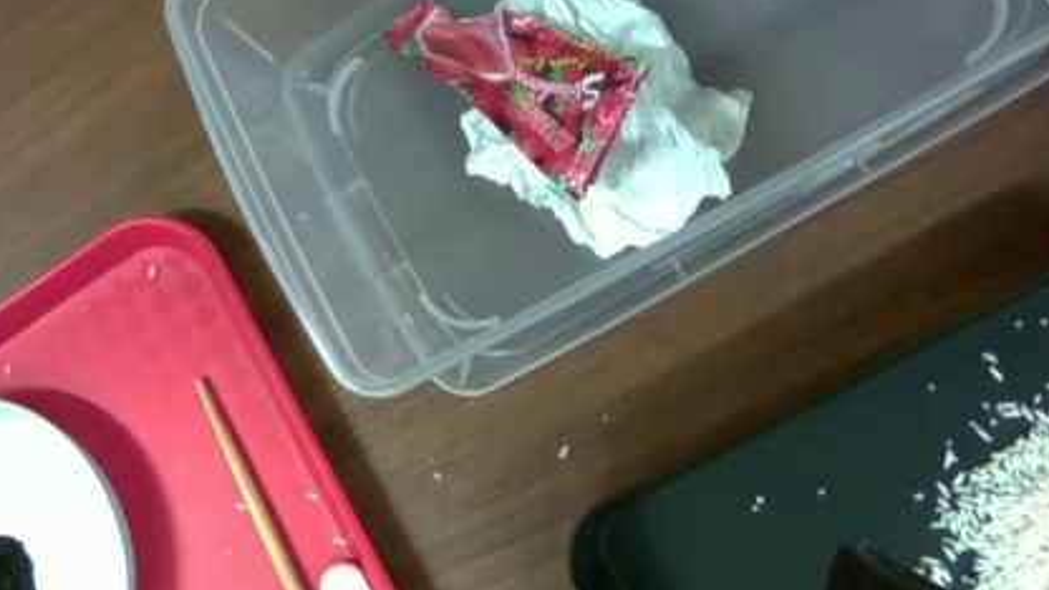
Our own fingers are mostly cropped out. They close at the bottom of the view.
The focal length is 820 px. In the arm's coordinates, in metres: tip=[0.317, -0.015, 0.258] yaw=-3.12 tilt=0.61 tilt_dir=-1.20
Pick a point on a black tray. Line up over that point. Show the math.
Black tray: pixel (699, 568)
Going straight down, the gripper lands at: (573, 447)
Offset right in the image ≈ 0.050 m
Offset up in the image ≈ -0.048 m
Image right, in the arm's axes = (cos(yaw), sin(yaw)) = (cos(-3.12), sin(-3.12)) = (-1.000, -0.022)
Image up, in the arm's axes = (-sin(yaw), cos(yaw)) = (0.022, -1.000)
Move = offset right × image right + offset up × image up = 0.050 × (-1.000, -0.022) + (-0.048) × (0.022, -1.000) = (-0.051, 0.047) m
Goal = tip + move = (0.317, -0.015) + (-0.051, 0.047) = (0.266, 0.032) m
Length of the move = √((-0.051)² + 0.047²) = 0.069 m
Lined up to begin with (within 0.02 m)? 0.069 ≥ 0.02, so no
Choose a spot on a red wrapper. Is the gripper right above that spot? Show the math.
Red wrapper: pixel (553, 89)
Going straight down, the gripper lands at: (573, 447)
Offset right in the image ≈ -0.002 m
Offset up in the image ≈ 0.142 m
Image right, in the arm's axes = (cos(yaw), sin(yaw)) = (cos(-3.12), sin(-3.12)) = (-1.000, -0.022)
Image up, in the arm's axes = (-sin(yaw), cos(yaw)) = (0.022, -1.000)
Move = offset right × image right + offset up × image up = -0.002 × (-1.000, -0.022) + 0.142 × (0.022, -1.000) = (0.005, -0.142) m
Goal = tip + move = (0.317, -0.015) + (0.005, -0.142) = (0.322, -0.157) m
Length of the move = √(0.005² + (-0.142)²) = 0.142 m
Lined up (within 0.02 m)? 0.142 ≥ 0.02, so no
